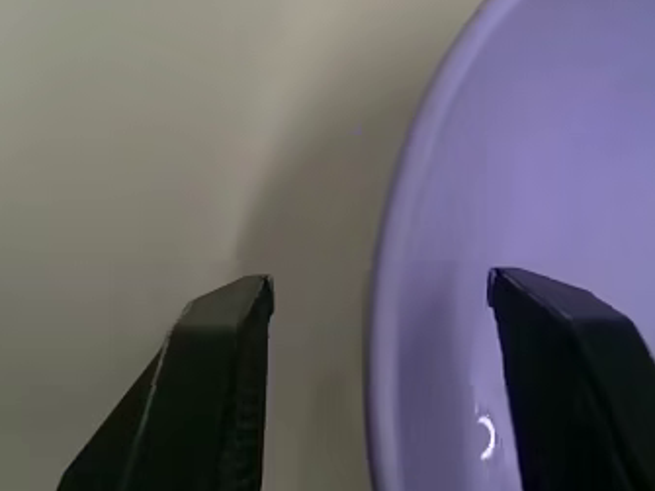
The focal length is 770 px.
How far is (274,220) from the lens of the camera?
131 millimetres

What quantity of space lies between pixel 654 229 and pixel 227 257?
7.1cm

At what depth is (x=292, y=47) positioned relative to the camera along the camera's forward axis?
14.1 centimetres

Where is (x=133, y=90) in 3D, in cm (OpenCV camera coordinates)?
(-3.4, -2.7, 13.6)

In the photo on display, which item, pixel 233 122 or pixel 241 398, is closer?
pixel 241 398

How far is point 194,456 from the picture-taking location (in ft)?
0.214

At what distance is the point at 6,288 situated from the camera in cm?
12.4

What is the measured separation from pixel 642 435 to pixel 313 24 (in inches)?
3.98

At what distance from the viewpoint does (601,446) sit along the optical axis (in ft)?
0.216

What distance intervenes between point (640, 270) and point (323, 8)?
73mm

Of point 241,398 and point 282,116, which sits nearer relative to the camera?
point 241,398

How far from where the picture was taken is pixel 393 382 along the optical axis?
0.077 meters

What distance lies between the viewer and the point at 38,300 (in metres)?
0.124

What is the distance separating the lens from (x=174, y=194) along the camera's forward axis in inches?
5.18

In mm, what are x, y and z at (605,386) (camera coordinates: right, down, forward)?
(25, 12, 68)

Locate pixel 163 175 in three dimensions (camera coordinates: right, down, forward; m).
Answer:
(-0.028, -0.012, 0.133)

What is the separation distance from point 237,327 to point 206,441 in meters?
0.014

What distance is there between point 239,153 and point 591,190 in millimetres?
59

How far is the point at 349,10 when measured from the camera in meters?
0.144

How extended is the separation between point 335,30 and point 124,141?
4.3 centimetres
